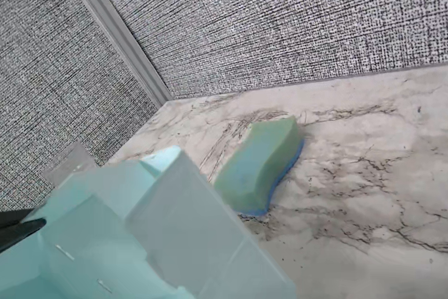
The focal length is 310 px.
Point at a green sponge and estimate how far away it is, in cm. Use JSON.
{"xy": [266, 155], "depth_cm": 32.2}
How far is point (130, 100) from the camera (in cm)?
79.8
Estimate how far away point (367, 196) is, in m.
0.259
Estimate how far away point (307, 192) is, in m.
0.302
